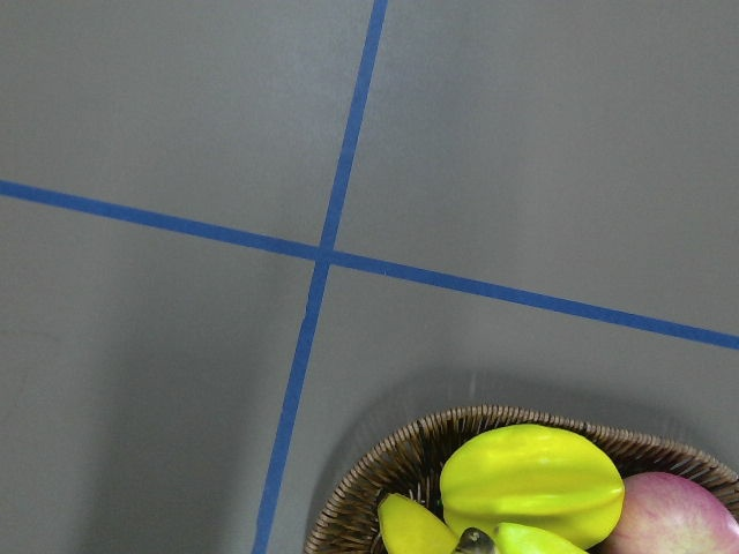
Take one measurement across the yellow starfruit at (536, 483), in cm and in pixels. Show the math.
Real span ≈ 10.1 cm
Edges: (441, 472), (623, 494)
Span in the image = √((623 - 441)² + (494 - 472)²) = 183 px
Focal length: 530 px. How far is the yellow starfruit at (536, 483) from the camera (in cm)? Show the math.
Depth = focal length × real span / span in the image = 530 × 10.1 / 183 = 29.3 cm
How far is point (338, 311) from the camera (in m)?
0.363
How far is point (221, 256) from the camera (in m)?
0.361
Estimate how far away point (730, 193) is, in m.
0.406
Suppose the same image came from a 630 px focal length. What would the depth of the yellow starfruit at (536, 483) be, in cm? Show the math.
Depth = focal length × real span / span in the image = 630 × 10.1 / 183 = 34.8 cm
